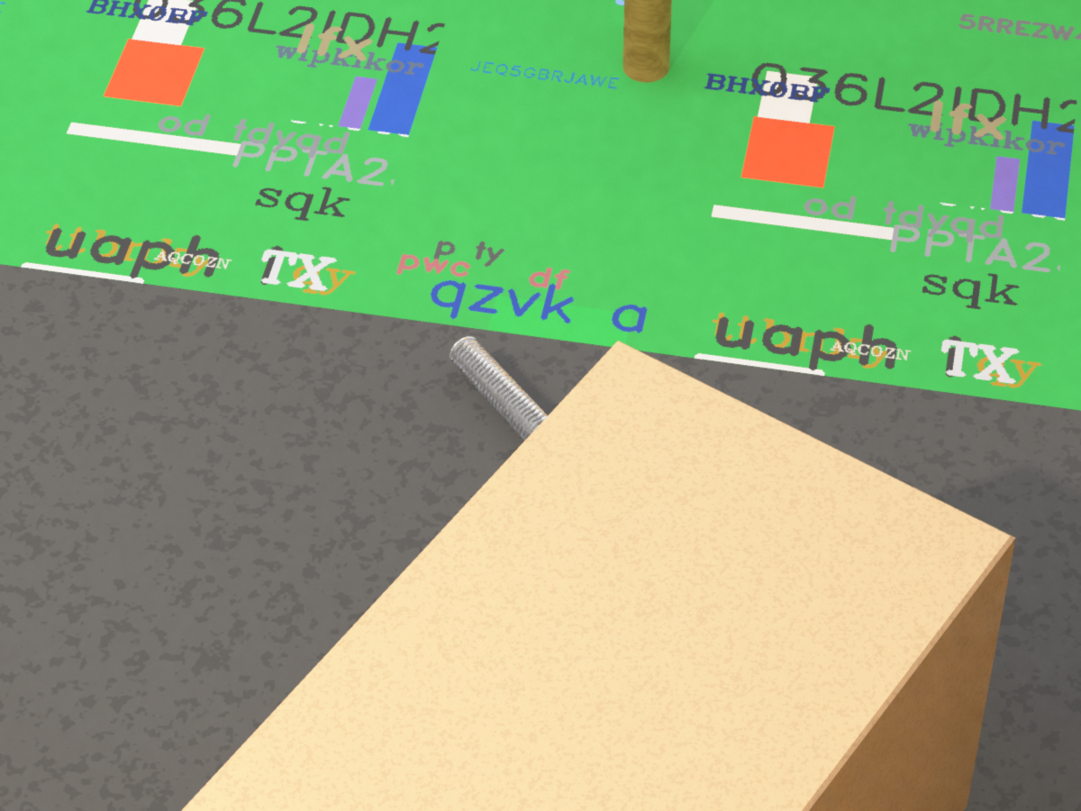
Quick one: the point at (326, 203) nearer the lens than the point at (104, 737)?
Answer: no
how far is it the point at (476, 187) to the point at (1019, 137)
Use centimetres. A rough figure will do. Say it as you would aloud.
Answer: thirty-two centimetres
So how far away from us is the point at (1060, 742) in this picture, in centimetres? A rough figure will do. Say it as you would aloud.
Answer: sixty-two centimetres
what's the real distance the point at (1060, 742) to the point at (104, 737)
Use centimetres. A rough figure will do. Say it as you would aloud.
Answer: twenty centimetres
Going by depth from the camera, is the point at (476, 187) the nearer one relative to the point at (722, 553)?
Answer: no
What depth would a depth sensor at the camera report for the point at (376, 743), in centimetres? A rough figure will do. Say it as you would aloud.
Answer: fifty-one centimetres
